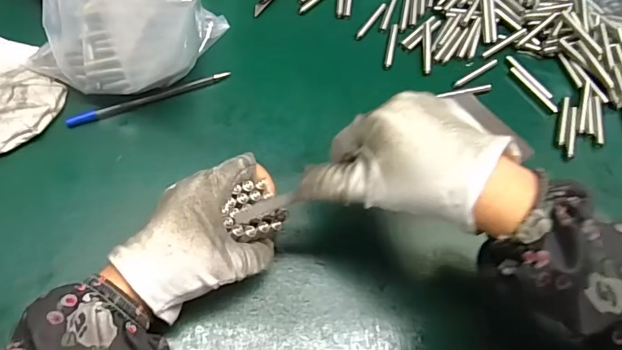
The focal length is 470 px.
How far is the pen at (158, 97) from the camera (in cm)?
40.9
